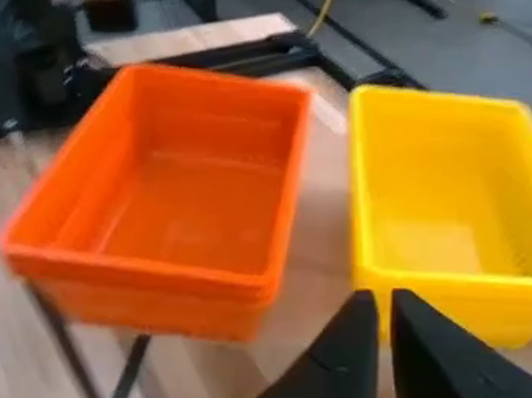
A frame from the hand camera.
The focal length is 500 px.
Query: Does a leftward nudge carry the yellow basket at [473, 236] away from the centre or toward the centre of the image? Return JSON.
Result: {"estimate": "toward the centre"}
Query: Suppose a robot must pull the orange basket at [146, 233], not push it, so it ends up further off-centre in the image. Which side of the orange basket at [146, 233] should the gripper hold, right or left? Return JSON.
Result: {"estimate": "left"}
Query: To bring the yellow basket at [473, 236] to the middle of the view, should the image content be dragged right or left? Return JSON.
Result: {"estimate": "left"}
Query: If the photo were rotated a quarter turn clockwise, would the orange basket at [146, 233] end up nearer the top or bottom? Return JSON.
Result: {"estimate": "top"}
